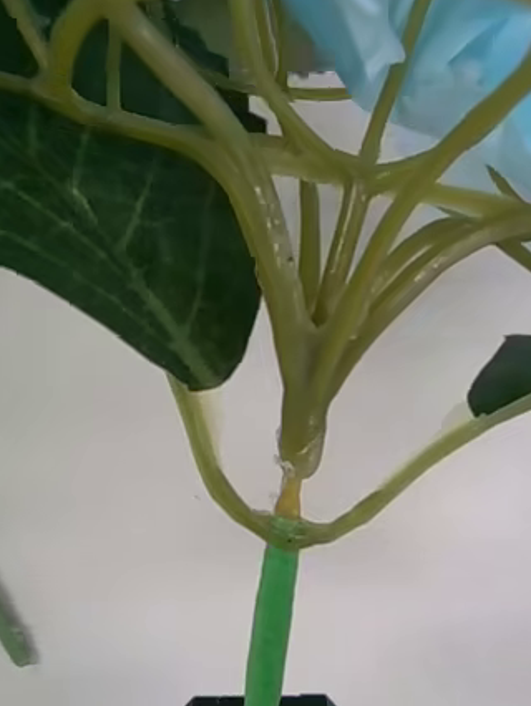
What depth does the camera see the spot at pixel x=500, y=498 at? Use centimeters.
18.0 centimeters.

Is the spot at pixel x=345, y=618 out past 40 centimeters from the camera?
No.

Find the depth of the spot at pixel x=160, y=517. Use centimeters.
18.9 centimeters.

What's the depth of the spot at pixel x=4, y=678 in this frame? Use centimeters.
19.9 centimeters.

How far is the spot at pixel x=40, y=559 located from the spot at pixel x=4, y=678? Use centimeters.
4.4 centimeters.

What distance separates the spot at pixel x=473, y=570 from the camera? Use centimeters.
18.3 centimeters.

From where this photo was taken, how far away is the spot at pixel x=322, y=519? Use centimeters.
18.5 centimeters.

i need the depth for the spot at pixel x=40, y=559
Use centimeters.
19.4 centimeters.

